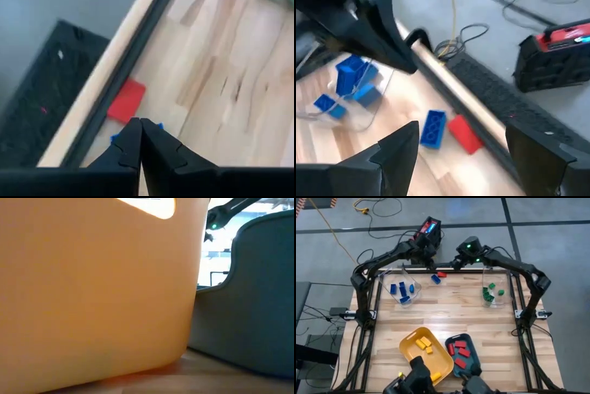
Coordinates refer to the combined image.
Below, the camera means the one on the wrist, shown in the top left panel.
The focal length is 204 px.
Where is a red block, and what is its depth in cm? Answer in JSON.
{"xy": [127, 100], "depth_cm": 26.1}
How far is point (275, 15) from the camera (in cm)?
31.7
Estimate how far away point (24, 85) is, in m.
0.556
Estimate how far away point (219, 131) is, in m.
0.268
